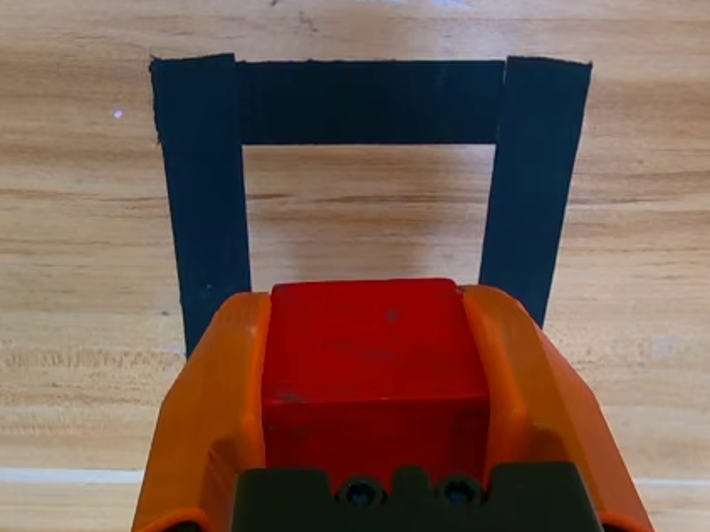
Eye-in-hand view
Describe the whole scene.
A gripper with orange fingers holds a red block above a light wooden surface. Strips of dark tape on the surface form the visible sides of a square outline, partly hidden by the gripper and block.

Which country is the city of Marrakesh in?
Morocco

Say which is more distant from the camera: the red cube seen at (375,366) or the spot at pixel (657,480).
spot at pixel (657,480)

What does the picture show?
An orange-fingered gripper is holding a red block over a wooden surface marked with dark tape.

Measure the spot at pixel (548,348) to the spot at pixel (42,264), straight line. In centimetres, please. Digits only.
13.5

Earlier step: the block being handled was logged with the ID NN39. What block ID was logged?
The logged block ID was NN39.

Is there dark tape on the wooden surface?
Yes, there is.

